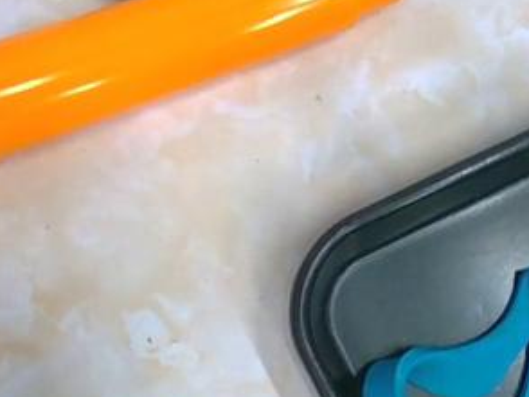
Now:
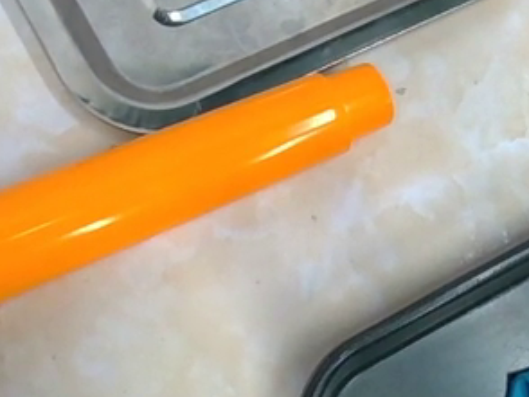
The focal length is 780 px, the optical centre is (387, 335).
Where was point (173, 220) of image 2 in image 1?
[170, 85]
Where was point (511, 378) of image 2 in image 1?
[519, 274]
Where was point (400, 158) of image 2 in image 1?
[410, 41]
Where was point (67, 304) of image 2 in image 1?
[62, 173]
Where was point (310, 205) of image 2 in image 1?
[315, 85]
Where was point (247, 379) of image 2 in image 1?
[244, 260]
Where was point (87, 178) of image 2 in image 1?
[81, 33]
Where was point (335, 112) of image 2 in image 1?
out of view
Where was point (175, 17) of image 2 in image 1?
out of view
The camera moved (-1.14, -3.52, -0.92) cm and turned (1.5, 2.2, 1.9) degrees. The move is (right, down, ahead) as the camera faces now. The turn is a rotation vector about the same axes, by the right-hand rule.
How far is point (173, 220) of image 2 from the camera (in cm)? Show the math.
Match in image 1: (170, 85)
Lens distortion: small
Without the rotation = (170, 85) rotated by (-1.5, -2.2, -1.9) degrees = (131, 112)
Disparity in y = 112 - 220 = -108 px
Pixels from centre = 112 - 335 = -223 px
Depth = (focal length * move down - pixels from centre * move ahead) / disparity = (780 * (-3.52) - (-223) * (-0.92)) / (-108) = (-2745.6 - 205.16) / (-108) = -2950.76 / (-108) = 27.3 cm
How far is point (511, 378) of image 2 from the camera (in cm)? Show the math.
Match in image 1: (519, 274)
Lens distortion: small
Without the rotation = (519, 274) rotated by (-1.5, -2.2, -1.9) degrees = (486, 291)
Disparity in y = 291 - 378 = -87 px
Pixels from centre = 291 - 335 = -44 px
Depth = (focal length * move down - pixels from centre * move ahead) / disparity = (780 * (-3.52) - (-44) * (-0.92)) / (-87) = (-2745.6 - 40.48) / (-87) = -2786.08 / (-87) = 32.0 cm
